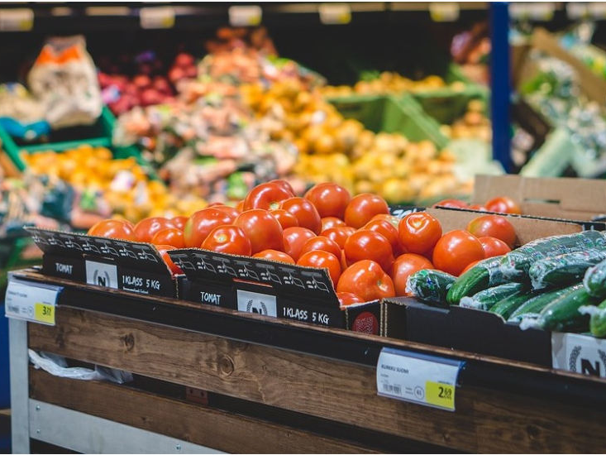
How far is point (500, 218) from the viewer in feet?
7.07

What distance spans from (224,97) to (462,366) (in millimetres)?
3645

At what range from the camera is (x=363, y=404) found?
1.62 metres

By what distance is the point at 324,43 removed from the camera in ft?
19.9

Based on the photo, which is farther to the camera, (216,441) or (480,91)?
(480,91)

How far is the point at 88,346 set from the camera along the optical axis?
82.3 inches

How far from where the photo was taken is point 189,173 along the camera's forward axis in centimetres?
439

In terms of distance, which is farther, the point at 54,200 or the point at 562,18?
the point at 562,18

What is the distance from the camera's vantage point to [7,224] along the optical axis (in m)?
3.76

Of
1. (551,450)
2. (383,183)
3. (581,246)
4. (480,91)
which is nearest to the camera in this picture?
(551,450)

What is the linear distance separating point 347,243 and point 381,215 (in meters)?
0.27

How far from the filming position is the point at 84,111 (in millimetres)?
4630

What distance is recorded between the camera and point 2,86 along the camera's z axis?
4688 millimetres

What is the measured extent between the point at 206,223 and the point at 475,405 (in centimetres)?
91

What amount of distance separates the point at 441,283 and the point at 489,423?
31 centimetres

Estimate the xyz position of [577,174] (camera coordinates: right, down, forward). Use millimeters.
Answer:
(1633, -313, 5147)

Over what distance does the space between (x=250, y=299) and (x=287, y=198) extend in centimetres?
61

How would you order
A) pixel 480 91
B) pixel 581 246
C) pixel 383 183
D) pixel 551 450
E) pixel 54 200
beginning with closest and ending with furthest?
1. pixel 551 450
2. pixel 581 246
3. pixel 54 200
4. pixel 383 183
5. pixel 480 91

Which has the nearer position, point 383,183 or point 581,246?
point 581,246

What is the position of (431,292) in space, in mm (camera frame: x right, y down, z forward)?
(252, 127, 1680)

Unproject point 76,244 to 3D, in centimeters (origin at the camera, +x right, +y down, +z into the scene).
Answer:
(-56, 4, 211)

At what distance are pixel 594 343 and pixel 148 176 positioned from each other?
11.3 ft

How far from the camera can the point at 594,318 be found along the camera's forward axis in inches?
55.4
